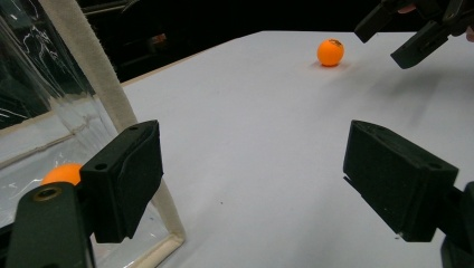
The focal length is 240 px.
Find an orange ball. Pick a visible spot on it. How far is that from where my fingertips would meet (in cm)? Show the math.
Where the fingertips would meet: at (258, 138), depth ≈ 11.2 cm
Orange ball: at (331, 47), depth ≈ 36.6 cm
Forward = object depth - fingertip depth = 36.6 - 11.2 = 25.4 cm
Right of the fingertips ≈ 13.3 cm
Down from the fingertips ≈ -13.3 cm
Distance = sqrt(forward^2 + right^2 + down^2) = sqrt(25.4^2 + 13.3^2 + (-13.3)^2) = 31.6 cm
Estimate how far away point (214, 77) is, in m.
0.422
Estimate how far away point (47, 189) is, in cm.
6.6
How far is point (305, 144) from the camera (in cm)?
23.3
